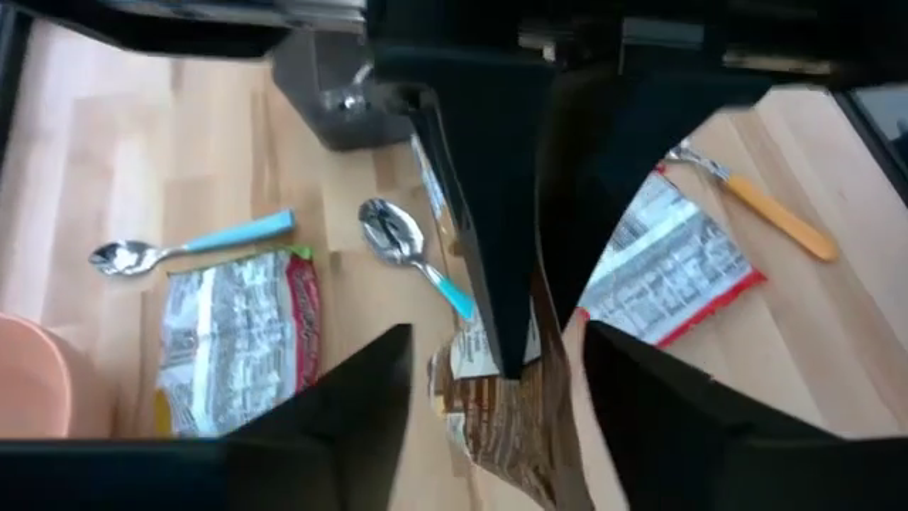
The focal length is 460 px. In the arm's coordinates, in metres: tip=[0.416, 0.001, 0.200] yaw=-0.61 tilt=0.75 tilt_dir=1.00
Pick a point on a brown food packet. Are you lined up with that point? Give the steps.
Brown food packet: at (508, 418)
Where the gripper would land if lowered straight down: (500, 339)
Gap right in the picture ~ 0.002 m
Gap up in the picture ~ -0.017 m
Picture right, in the arm's axes = (cos(yaw), sin(yaw)) = (cos(-0.61), sin(-0.61)) = (0.820, -0.573)
Picture up, in the arm's axes = (-sin(yaw), cos(yaw)) = (0.573, 0.820)
Move = gap right * picture right + gap up * picture up = 0.002 * (0.820, -0.573) + (-0.017) * (0.573, 0.820) = (-0.008, -0.015) m
Goal = tip + move = (0.416, 0.001) + (-0.008, -0.015) = (0.408, -0.014) m
Length of the move = sqrt((-0.008)**2 + (-0.015)**2) = 0.017 m
Lined up (within 0.02 m)? 0.017 < 0.02, so yes
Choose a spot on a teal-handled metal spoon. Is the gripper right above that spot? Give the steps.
Teal-handled metal spoon: at (392, 233)
Where the gripper would land if lowered straight down: (500, 339)
Gap right in the picture ~ -0.068 m
Gap up in the picture ~ 0.127 m
Picture right, in the arm's axes = (cos(yaw), sin(yaw)) = (cos(-0.61), sin(-0.61)) = (0.820, -0.573)
Picture up, in the arm's axes = (-sin(yaw), cos(yaw)) = (0.573, 0.820)
Move = gap right * picture right + gap up * picture up = -0.068 * (0.820, -0.573) + 0.127 * (0.573, 0.820) = (0.017, 0.143) m
Goal = tip + move = (0.416, 0.001) + (0.017, 0.143) = (0.433, 0.144) m
Length of the move = sqrt(0.017**2 + 0.143**2) = 0.144 m
Lined up (within 0.02 m)? 0.144 >= 0.02, so no
